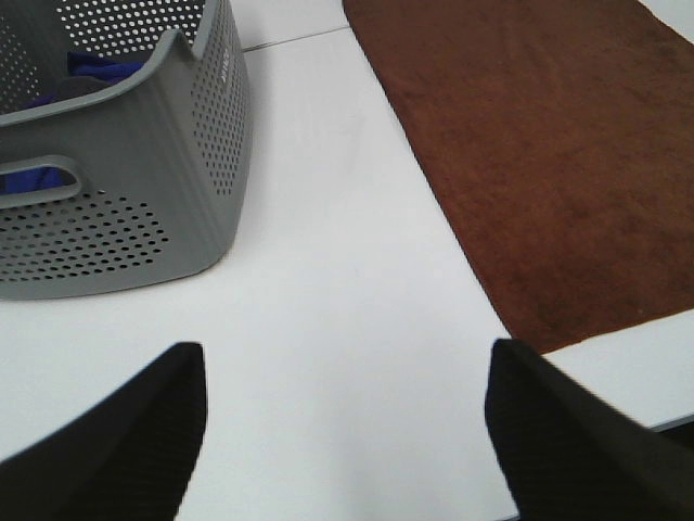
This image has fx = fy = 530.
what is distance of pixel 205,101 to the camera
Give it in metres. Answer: It's 0.418 metres away.
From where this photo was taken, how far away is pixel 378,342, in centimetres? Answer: Close to 40.5 centimetres.
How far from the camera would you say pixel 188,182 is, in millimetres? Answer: It's about 391 millimetres away.
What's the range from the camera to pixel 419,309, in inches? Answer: The camera is 16.5 inches from pixel 419,309.
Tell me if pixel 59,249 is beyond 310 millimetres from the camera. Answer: yep
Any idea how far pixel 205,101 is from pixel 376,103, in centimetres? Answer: About 23.0 centimetres, straight-line.
